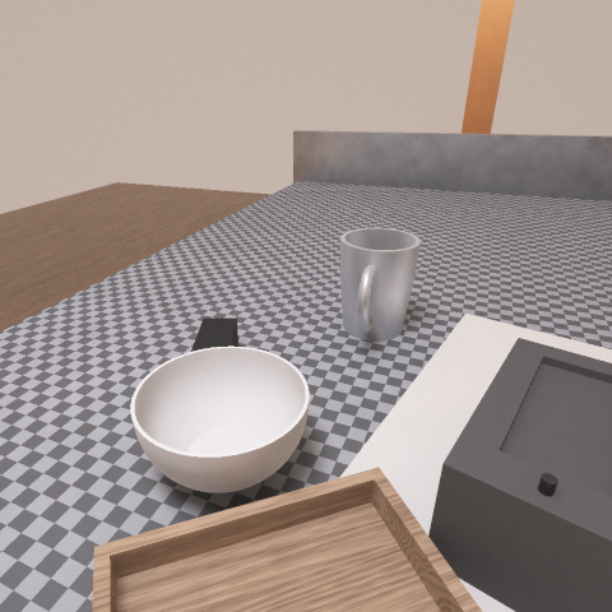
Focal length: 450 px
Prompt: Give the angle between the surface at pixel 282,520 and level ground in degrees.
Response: 90

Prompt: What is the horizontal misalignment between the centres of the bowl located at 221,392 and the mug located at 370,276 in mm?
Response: 219

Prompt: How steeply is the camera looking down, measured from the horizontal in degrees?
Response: 26

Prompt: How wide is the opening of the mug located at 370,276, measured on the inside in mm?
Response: 63

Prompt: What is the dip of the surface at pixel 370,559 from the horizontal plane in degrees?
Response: 0

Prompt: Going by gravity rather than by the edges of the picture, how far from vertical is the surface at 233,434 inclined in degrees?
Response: 89

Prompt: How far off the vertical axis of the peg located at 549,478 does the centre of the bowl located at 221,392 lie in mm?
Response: 169

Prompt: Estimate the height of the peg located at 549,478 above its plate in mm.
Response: 7

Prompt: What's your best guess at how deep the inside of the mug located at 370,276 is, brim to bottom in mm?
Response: 86

